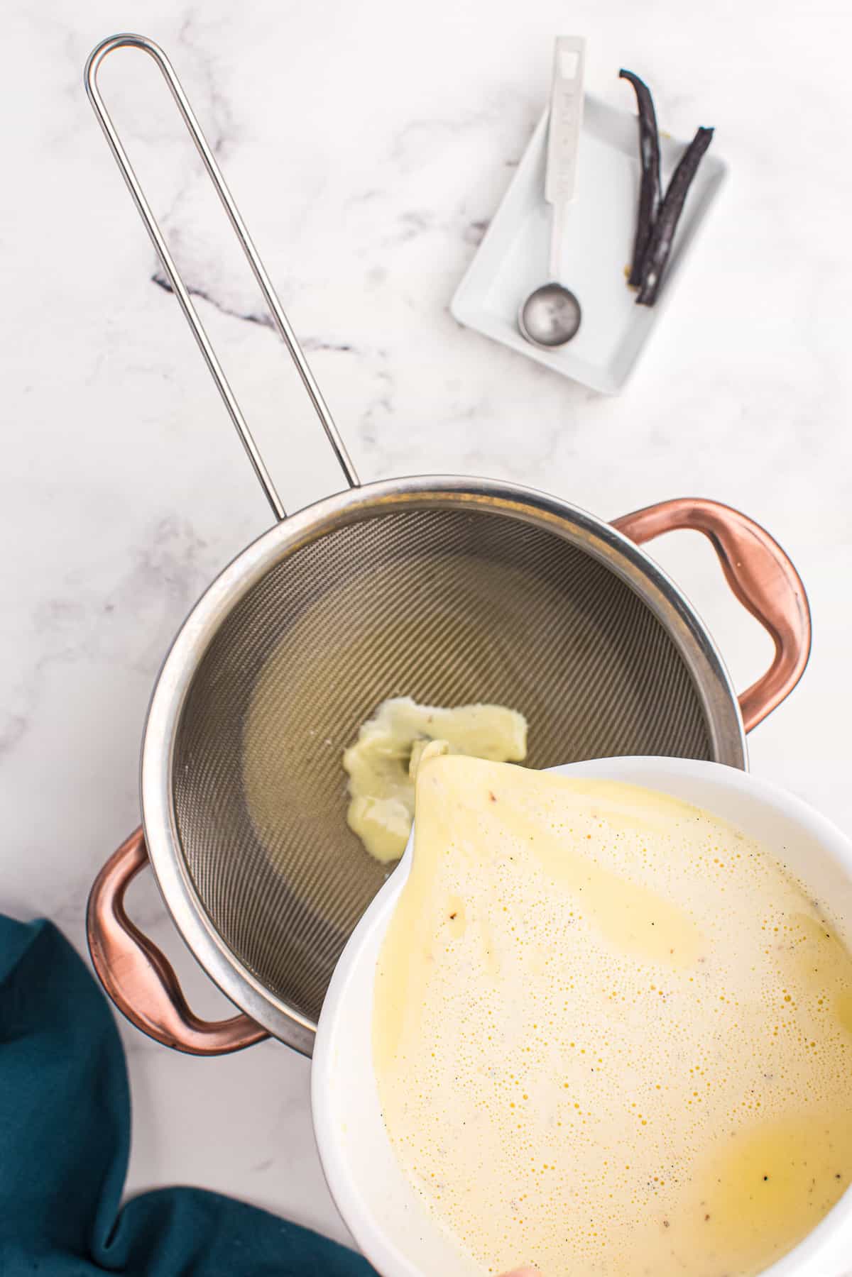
The z-distance from the camera to the sieve metal handle seen at [246, 245] is 16.3 in.
The z-distance from the camera to the metal measuring spoon seen at [559, 191] is 18.8 in.
The z-distance from the camera to the white rectangular tray seen at [583, 250] is 19.6 in.
The z-distance from the camera to the copper pot handle seen at [749, 584] is 17.3 in.
The z-distance from the camera to the sieve rim seen at [308, 531] is 16.3 in.
The z-distance from the camera to the spot at pixel [561, 469] is 19.8 in.
